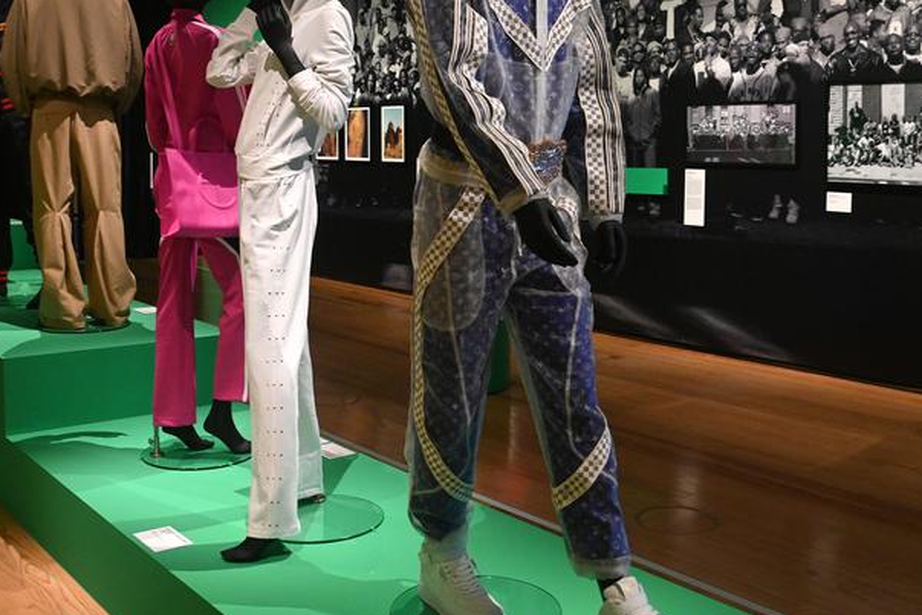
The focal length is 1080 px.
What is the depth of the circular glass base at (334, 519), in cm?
332.2
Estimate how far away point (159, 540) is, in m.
3.181
